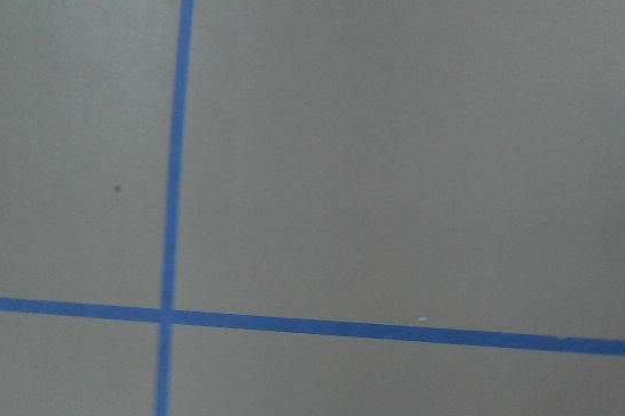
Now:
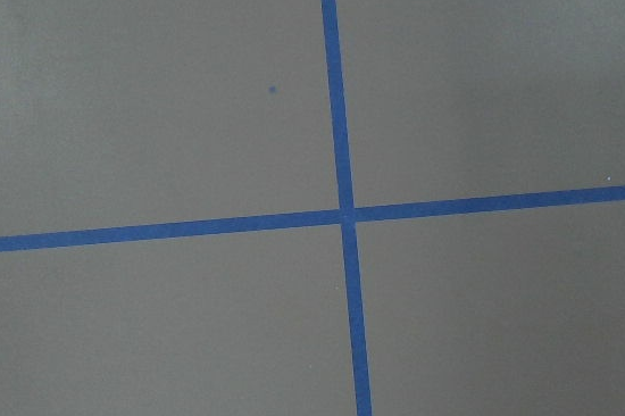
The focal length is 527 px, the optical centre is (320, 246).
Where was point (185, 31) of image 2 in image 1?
[54, 128]
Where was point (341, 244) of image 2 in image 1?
[156, 342]
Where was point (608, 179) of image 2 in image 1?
[420, 318]
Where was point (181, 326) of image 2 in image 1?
[10, 393]
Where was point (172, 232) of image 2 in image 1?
[16, 307]
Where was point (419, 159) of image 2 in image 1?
[239, 272]
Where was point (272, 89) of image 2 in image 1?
[118, 189]
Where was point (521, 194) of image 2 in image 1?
[330, 321]
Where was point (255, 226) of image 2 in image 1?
[84, 313]
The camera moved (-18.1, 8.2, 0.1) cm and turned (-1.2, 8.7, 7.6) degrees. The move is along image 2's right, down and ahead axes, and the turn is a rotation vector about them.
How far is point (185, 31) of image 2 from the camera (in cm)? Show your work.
In image 1: (54, 128)
Lens distortion: small
Without the rotation = (54, 128) rotated by (1.2, -8.7, -7.6) degrees = (-73, 150)
Shift in x = -73 - 185 = -258 px
Pixels from centre = -73 - 320 = -393 px
Depth = (focal length × move right - pixels from centre × move ahead) / shift = (527 × (-18.1) - (-393) × 0.1) / (-258) = (-9538.7 - (-39.3)) / (-258) = -9499.4 / (-258) = 36.8 cm
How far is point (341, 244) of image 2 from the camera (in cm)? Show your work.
In image 1: (156, 342)
Lens distortion: small
Without the rotation = (156, 342) rotated by (1.2, -8.7, -7.6) degrees = (79, 364)
Shift in x = 79 - 341 = -262 px
Pixels from centre = 79 - 320 = -241 px
Depth = (focal length × move right - pixels from centre × move ahead) / shift = (527 × (-18.1) - (-241) × 0.1) / (-262) = (-9538.7 - (-24.1)) / (-262) = -9514.6 / (-262) = 36.3 cm
